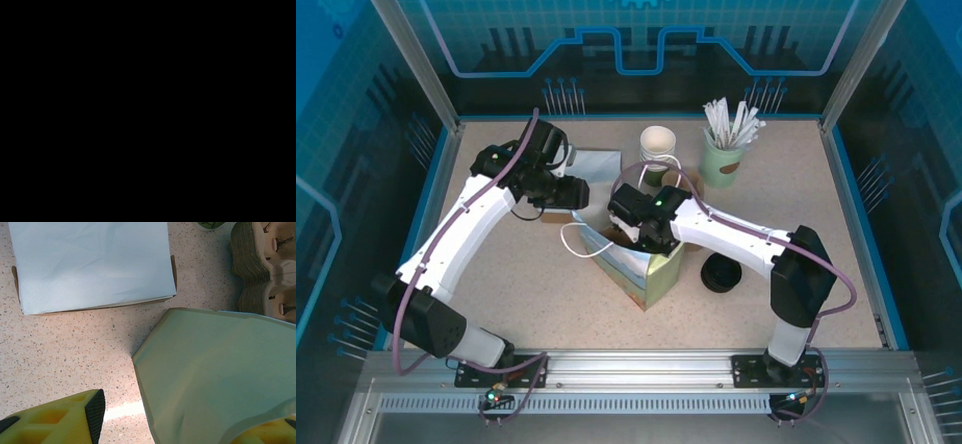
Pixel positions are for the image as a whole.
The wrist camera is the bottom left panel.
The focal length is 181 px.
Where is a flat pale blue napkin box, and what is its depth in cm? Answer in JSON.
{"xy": [92, 264], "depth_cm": 23.5}
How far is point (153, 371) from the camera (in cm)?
18.7
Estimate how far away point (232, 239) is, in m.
0.291
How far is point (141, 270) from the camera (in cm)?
24.8
